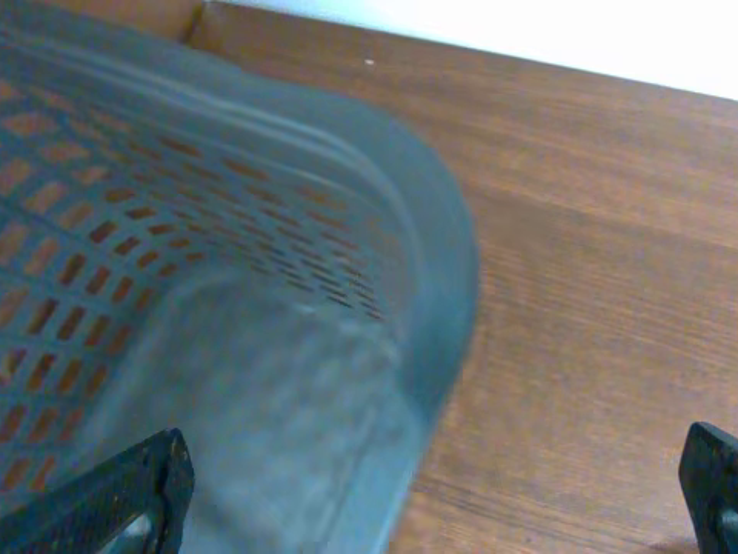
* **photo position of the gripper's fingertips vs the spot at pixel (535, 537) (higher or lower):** higher
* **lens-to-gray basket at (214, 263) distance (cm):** 42
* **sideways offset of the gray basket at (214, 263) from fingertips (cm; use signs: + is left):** +19
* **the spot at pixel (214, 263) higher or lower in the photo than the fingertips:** higher
